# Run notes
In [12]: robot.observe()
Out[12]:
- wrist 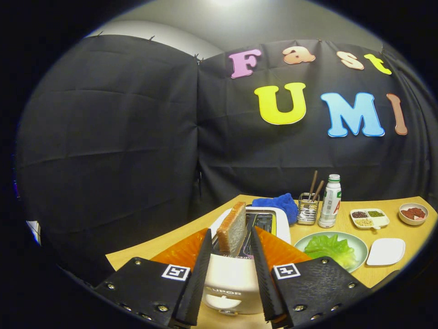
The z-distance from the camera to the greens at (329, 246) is 23 cm.
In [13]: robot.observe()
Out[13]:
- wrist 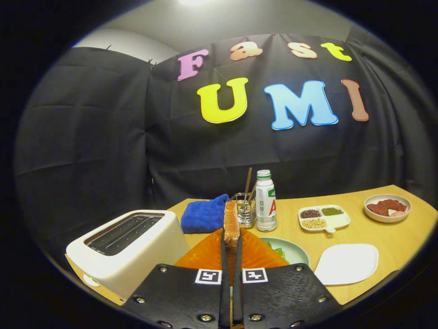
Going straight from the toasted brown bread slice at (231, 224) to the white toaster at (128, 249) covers 13 cm.
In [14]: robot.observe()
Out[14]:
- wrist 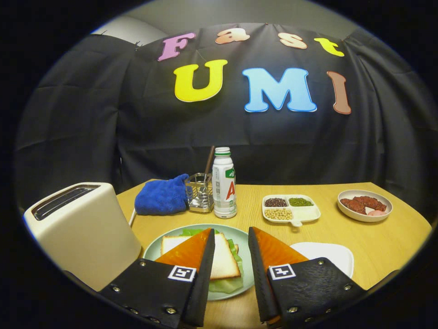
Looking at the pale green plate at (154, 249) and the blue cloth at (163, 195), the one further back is the blue cloth.
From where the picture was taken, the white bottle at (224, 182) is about 35 cm away.
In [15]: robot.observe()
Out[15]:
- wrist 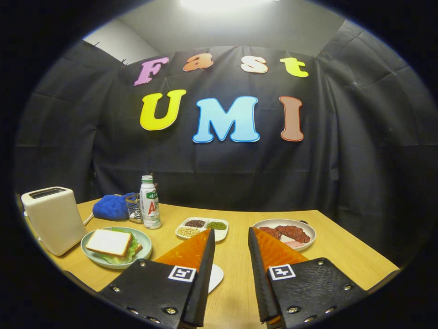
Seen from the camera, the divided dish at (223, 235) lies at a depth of 40 cm.
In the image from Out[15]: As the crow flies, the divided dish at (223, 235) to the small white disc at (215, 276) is 18 cm.
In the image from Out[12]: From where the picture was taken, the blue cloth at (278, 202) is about 51 cm away.
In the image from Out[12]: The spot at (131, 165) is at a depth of 70 cm.
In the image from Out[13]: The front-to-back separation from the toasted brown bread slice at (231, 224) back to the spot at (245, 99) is 59 cm.
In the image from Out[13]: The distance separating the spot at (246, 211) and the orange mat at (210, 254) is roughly 38 cm.
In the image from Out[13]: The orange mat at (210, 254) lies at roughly 9 cm from the camera.
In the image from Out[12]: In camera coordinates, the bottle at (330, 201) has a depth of 35 cm.
